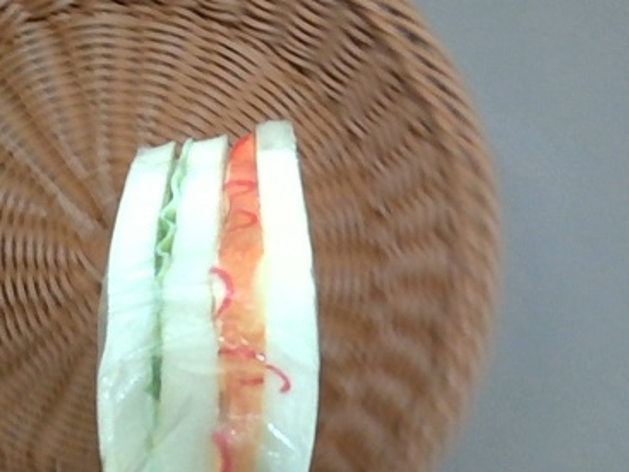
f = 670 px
Which is the more faraway one, pixel [422, 253] or pixel [499, 465]?
pixel [499, 465]

Compare the depth of pixel [278, 150] and pixel [293, 405]. Which is farther?
pixel [278, 150]

Tell me the distance from the viewpoint to pixel [228, 453]. Use centimeters. Leave out the unit.
12

From the viewpoint of this shot, is pixel [405, 273] under 10 cm away?
No

Give me the depth of pixel [383, 24]. Use centimeters. Leave out the unit.
25

how far pixel [499, 465] from pixel [293, 405]
Use centimeters. Leave out the unit.
23

